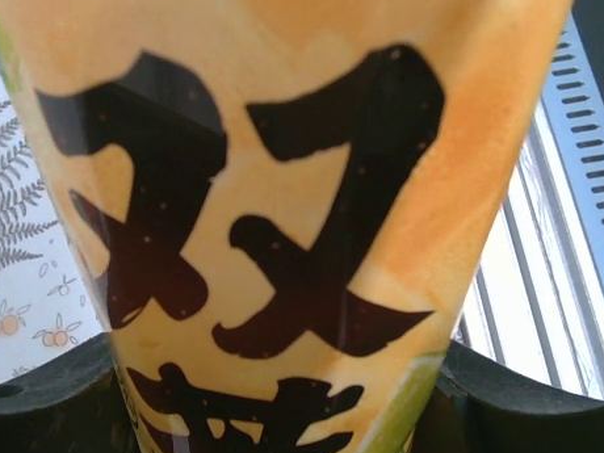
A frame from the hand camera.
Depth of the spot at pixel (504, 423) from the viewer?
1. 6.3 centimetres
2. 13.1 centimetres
1
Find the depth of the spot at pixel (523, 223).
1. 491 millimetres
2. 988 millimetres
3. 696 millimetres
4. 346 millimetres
4
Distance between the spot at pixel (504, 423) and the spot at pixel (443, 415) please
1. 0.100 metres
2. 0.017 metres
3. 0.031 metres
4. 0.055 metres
2
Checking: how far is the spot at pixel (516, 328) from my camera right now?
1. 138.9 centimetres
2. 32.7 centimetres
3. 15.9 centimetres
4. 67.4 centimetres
2
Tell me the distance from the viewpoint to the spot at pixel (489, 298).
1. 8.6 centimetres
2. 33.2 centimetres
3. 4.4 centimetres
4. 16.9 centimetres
2
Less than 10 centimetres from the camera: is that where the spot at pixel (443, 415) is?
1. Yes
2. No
1
